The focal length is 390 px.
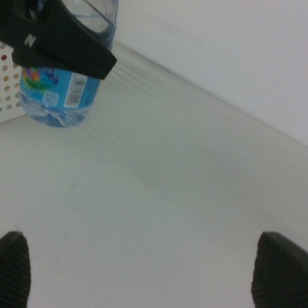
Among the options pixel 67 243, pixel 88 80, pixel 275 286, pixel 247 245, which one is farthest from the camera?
pixel 247 245

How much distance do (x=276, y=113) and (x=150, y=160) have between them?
24.3 cm

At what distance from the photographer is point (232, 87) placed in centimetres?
70.3

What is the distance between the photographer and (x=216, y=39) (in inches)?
27.14

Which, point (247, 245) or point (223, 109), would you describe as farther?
point (223, 109)

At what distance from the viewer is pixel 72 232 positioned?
0.441 meters

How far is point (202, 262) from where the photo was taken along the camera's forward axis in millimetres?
433

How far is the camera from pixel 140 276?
16.08 inches

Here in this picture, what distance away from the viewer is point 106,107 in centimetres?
65.1

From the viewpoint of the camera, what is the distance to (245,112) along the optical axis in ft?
2.300

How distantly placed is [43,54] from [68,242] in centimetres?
23.9

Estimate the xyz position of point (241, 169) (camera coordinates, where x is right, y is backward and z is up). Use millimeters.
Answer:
(124, -562, -22)

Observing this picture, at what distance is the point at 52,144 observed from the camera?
556mm

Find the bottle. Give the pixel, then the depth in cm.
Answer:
(56, 92), 29.2 cm

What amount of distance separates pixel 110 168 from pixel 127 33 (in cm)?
43.3

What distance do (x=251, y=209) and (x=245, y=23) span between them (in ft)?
1.017

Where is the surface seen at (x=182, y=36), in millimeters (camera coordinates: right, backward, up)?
(54, -743, 224)

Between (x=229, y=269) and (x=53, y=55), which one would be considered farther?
(x=229, y=269)
